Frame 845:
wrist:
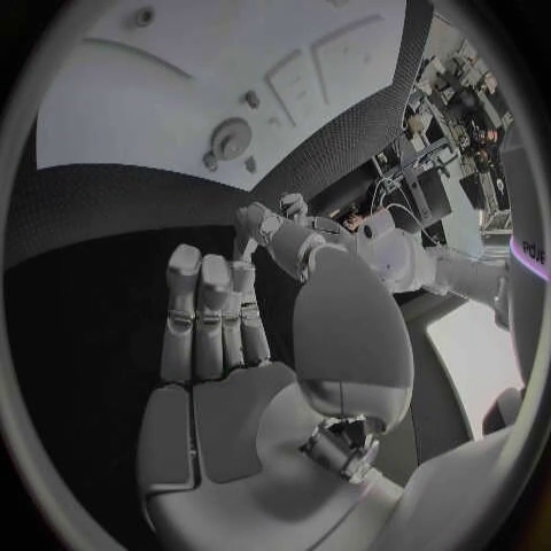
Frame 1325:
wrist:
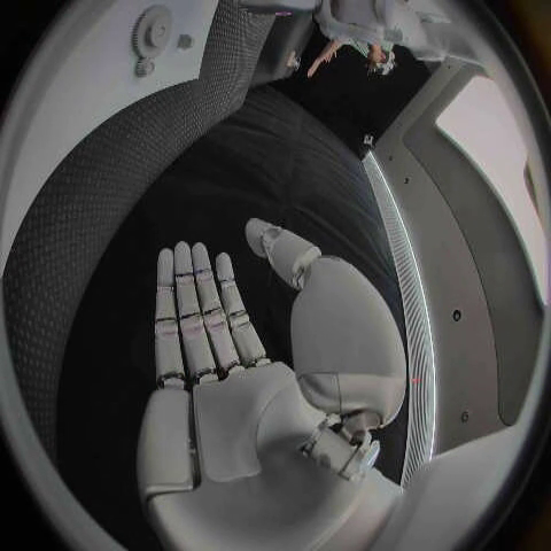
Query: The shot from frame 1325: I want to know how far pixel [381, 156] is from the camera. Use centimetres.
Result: About 214.2 centimeters.
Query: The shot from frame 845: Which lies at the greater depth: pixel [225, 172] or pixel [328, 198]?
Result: Pixel [328, 198].
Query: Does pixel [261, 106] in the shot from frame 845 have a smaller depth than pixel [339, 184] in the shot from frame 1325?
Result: Yes.
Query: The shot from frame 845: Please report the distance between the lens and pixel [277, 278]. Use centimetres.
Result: About 131.9 centimeters.
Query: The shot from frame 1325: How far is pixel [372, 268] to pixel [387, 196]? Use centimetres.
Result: About 147.3 centimeters.
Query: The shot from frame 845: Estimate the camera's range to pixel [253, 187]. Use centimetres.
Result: About 35.7 centimeters.
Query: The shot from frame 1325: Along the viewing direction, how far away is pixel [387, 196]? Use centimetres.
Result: About 190.4 centimeters.
